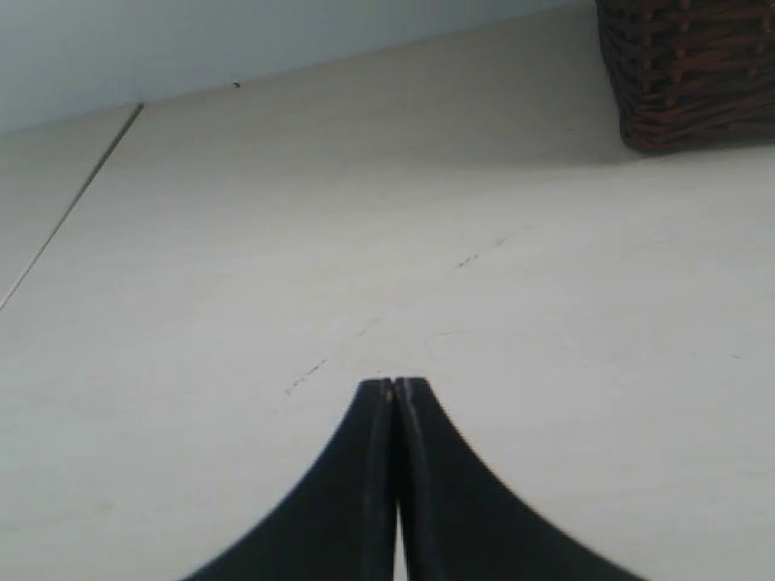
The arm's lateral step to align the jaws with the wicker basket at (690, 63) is 0.176 meters to the right.
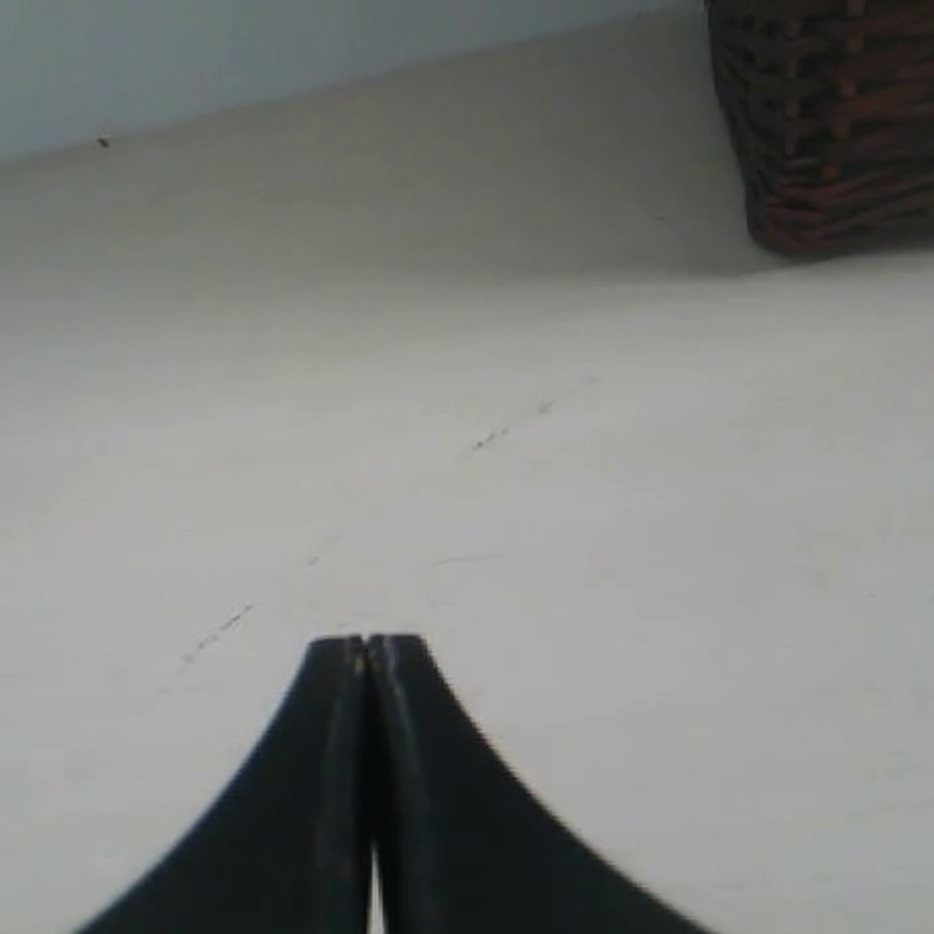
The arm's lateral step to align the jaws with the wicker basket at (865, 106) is 0.176 meters to the right.
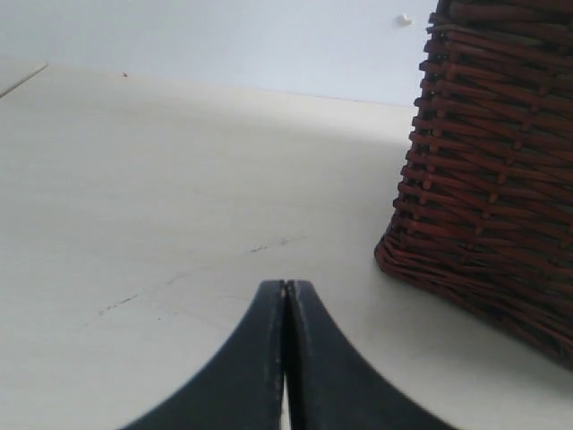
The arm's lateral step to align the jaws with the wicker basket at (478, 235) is 0.119 meters to the right.
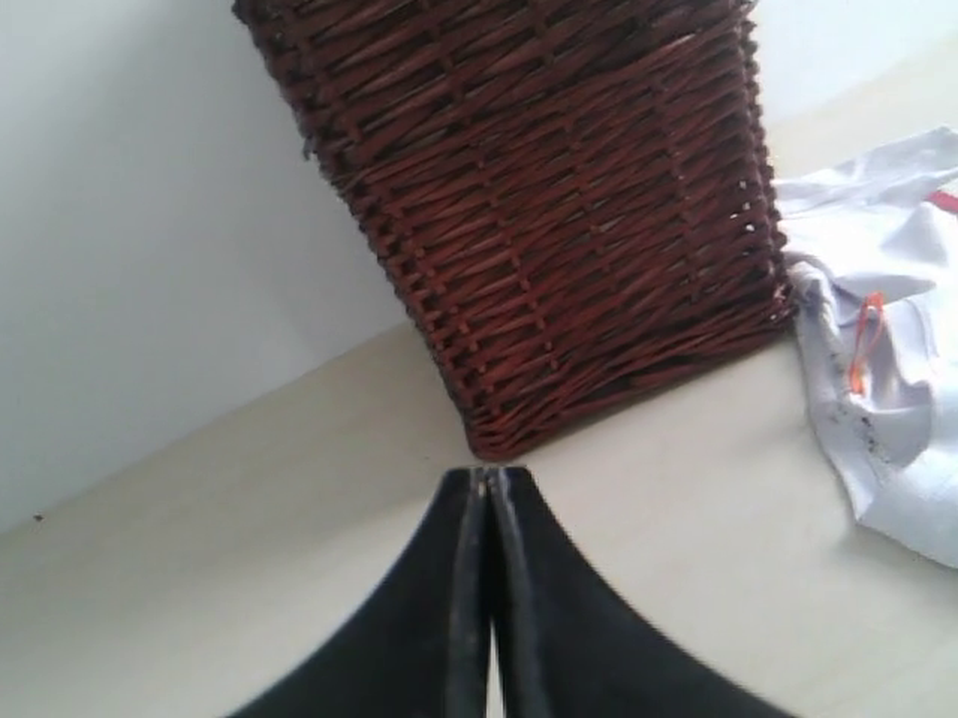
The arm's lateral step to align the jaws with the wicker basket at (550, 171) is 0.037 meters to the right.
